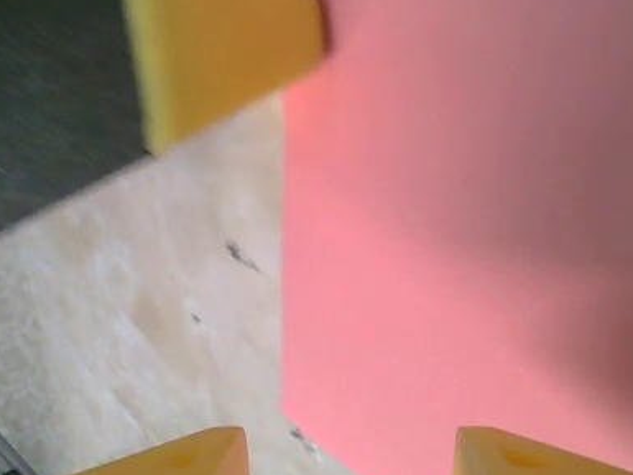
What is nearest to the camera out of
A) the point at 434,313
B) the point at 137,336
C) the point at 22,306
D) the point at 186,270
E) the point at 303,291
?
the point at 434,313

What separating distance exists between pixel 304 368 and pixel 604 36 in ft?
0.357

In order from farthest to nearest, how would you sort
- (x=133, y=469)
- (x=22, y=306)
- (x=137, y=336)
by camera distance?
(x=22, y=306) > (x=137, y=336) > (x=133, y=469)

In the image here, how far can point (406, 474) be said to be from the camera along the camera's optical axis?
0.476 ft

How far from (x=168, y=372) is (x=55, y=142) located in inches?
5.97

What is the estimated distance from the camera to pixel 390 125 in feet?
0.397

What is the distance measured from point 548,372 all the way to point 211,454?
0.192ft

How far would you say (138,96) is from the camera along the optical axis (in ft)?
0.317

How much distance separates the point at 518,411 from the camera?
0.379 feet

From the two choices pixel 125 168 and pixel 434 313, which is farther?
pixel 434 313

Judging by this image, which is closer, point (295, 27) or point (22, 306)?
point (295, 27)

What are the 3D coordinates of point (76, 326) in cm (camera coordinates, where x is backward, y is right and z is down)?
(-30.7, -11.1, 4.1)

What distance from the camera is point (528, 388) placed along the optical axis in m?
0.112

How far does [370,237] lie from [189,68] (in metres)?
0.052

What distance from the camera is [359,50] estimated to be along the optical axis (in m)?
0.122

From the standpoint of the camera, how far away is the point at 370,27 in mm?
118

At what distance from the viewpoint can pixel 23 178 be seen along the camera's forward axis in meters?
0.101

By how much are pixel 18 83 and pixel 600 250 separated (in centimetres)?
8.9

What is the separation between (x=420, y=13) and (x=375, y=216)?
0.134 ft

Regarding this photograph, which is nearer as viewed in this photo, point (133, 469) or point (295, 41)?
point (133, 469)

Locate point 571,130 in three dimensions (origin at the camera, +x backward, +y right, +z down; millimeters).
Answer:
(-93, 38, -16)

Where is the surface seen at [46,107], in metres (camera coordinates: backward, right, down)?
(-0.096, -0.040, -0.019)

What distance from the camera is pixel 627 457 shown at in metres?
0.101
